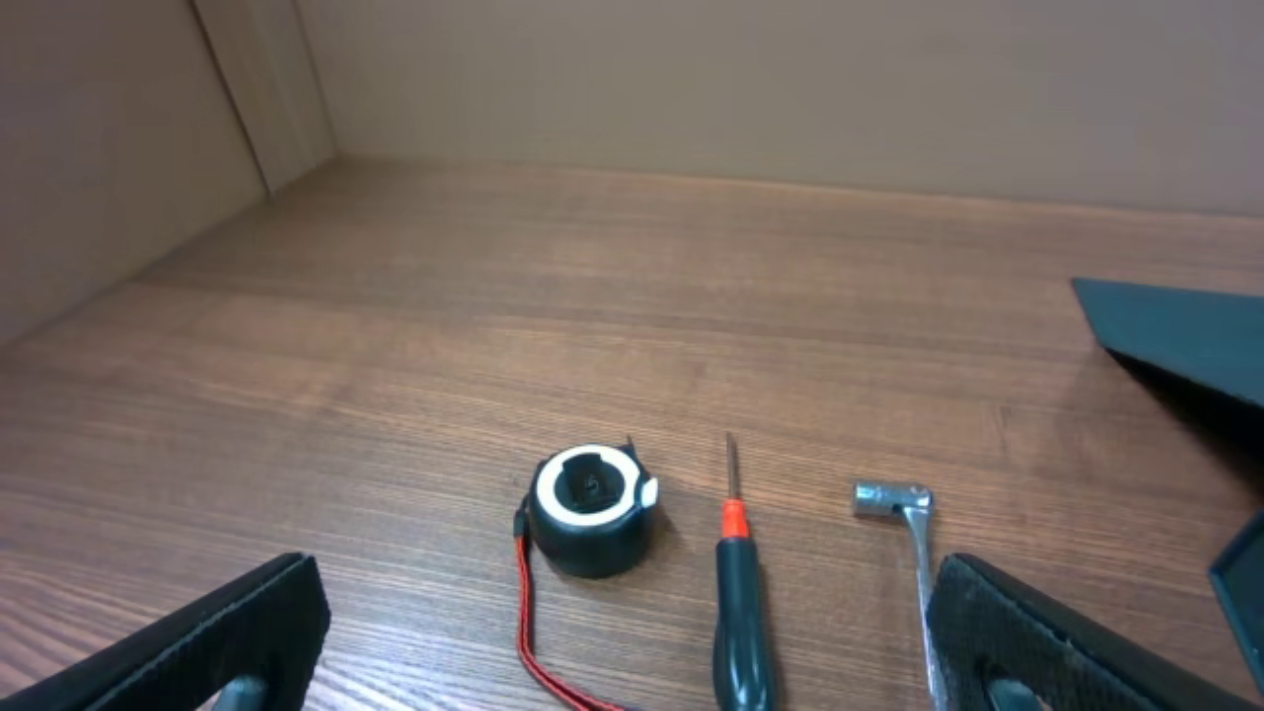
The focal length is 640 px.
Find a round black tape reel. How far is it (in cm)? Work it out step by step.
Pixel: (595, 490)
Opposite edges: (592, 445), (592, 577)
Span in pixels = 577 - 445 = 132 px
Real span ≈ 5.6 cm
Distance = focal length * real span / span in pixels = 640 * 5.6 / 132 = 27.2 cm
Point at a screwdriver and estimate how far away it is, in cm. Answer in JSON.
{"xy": [743, 680], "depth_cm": 21.8}
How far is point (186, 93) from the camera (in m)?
0.529
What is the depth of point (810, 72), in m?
0.536
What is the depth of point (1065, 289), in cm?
43.7
